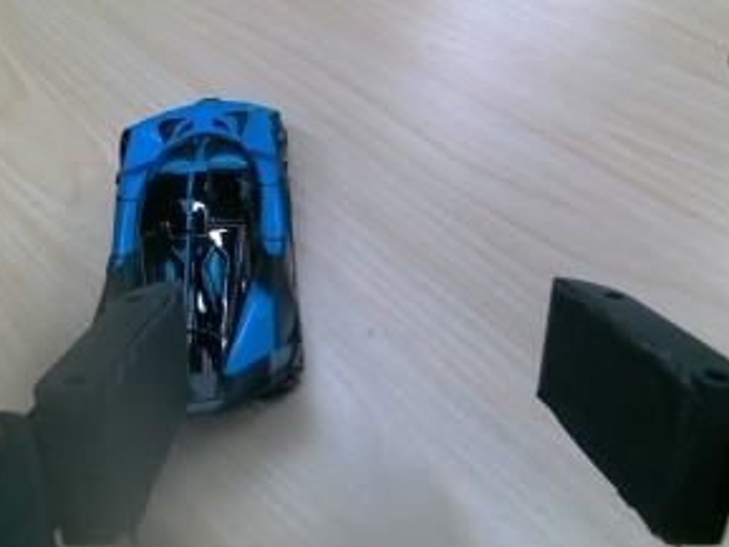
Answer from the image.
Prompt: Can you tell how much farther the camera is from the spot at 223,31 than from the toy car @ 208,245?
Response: 123 millimeters

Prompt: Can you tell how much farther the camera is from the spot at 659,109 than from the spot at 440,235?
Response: 39 millimeters

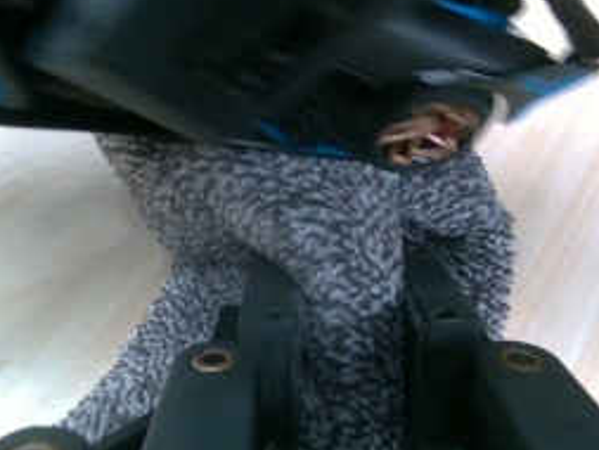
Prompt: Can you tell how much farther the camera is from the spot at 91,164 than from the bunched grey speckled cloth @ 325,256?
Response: 72 millimeters

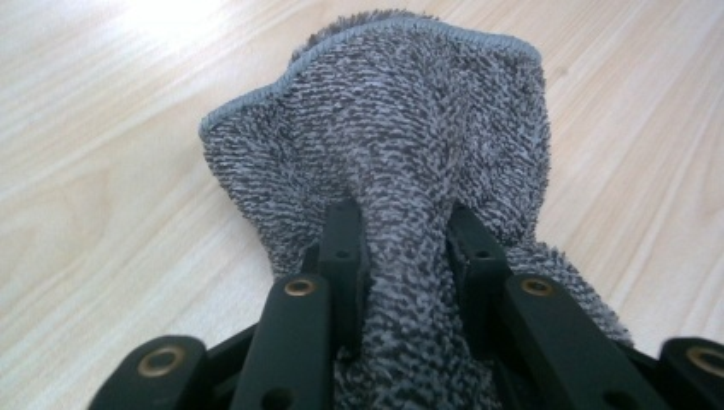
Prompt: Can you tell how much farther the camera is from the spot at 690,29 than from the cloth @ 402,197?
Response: 107 millimeters

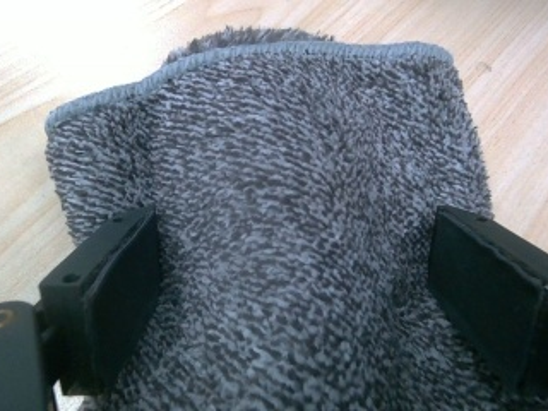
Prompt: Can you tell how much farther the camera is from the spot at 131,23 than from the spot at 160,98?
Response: 59 millimeters

